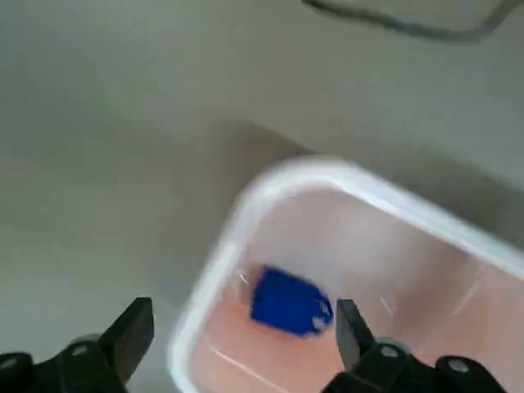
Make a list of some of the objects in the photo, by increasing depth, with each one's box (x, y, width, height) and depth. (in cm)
blue block: [251, 267, 82, 70], 36.6 cm
white plastic container: [169, 158, 355, 235], 37.9 cm

